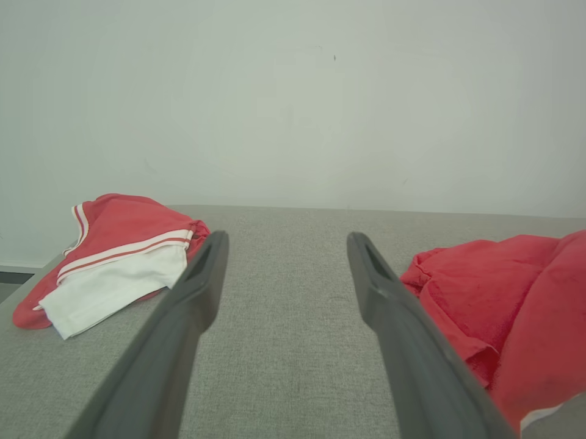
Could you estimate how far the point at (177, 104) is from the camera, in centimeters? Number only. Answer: 60.3
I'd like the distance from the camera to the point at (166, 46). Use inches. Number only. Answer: 22.2
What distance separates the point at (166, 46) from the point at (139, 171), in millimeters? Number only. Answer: 264
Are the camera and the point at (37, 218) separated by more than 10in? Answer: yes
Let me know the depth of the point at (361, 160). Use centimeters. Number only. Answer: 65.6
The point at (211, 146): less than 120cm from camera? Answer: yes
